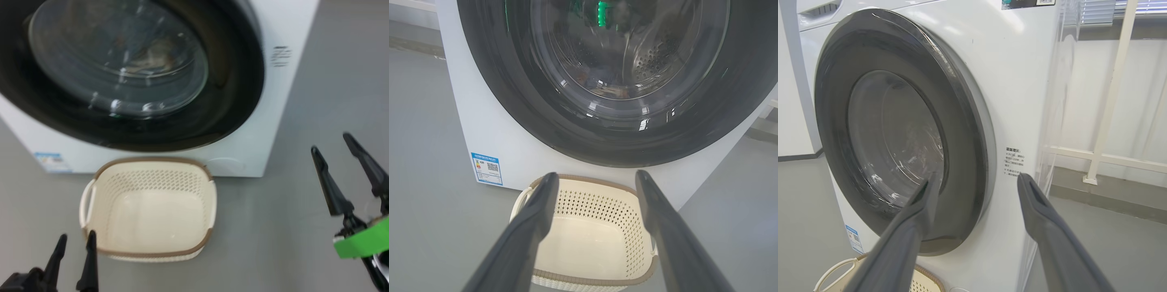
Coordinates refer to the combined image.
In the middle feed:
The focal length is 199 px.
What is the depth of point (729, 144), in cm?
42.5
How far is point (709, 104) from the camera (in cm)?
33.9
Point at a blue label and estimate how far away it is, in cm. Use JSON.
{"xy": [486, 168], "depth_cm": 50.9}
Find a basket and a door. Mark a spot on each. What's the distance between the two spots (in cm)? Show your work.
Basket: at (602, 206), depth ≈ 53.7 cm
Door: at (504, 101), depth ≈ 35.1 cm
Difference across the image ≈ 30.1 cm
Depth difference = 53.7 − 35.1 = 18.6 cm
Distance = √(difference across the image² + depth difference²) = √(30.1² + 18.6²) = 35.4 cm
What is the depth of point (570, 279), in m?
0.326
